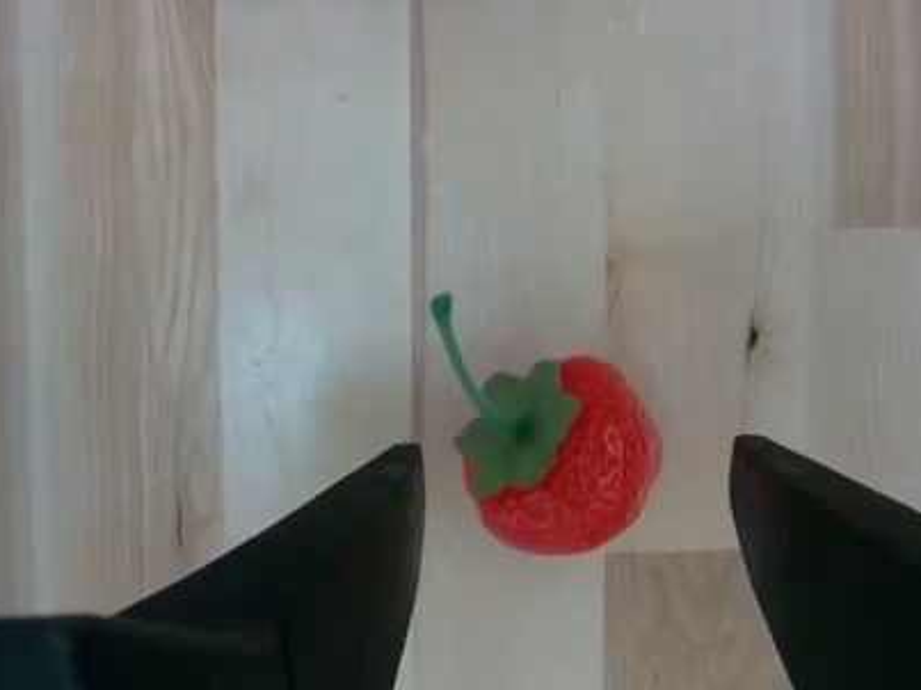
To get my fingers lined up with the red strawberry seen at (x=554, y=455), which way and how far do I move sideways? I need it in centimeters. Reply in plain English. Roughly 0.1 cm left for the red strawberry seen at (x=554, y=455).
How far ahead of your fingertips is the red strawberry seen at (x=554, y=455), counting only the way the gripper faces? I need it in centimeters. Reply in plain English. Approx. 3.1 cm.
